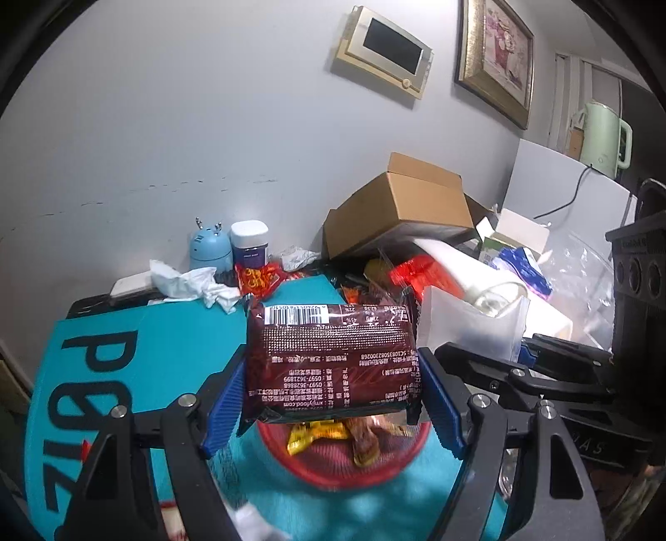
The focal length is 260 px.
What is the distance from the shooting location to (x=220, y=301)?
394 millimetres

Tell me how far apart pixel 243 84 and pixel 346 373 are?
1.571 ft

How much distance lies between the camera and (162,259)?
0.43m

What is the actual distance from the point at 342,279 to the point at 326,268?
50mm

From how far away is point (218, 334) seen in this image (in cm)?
35.8

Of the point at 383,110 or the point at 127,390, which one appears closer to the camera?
the point at 127,390

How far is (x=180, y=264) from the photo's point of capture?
0.46 m

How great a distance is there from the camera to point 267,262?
1.622ft

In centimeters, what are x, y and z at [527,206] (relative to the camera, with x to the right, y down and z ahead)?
(67.1, -25.9, 66.1)

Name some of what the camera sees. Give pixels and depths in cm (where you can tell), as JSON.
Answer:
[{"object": "red mesh basket", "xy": [333, 470]}, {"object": "teal mat", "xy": [175, 353], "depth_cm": 31.1}, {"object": "brown cardboard box", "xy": [400, 208], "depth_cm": 37.7}]

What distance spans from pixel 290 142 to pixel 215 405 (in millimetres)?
483

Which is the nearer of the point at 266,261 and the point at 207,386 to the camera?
the point at 207,386

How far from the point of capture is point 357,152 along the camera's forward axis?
0.51m

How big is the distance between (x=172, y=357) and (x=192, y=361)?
0.04 metres

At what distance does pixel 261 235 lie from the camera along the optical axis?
0.46 m

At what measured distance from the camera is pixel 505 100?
540 millimetres

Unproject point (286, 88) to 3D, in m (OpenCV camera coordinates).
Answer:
(-0.084, -0.359, 0.369)
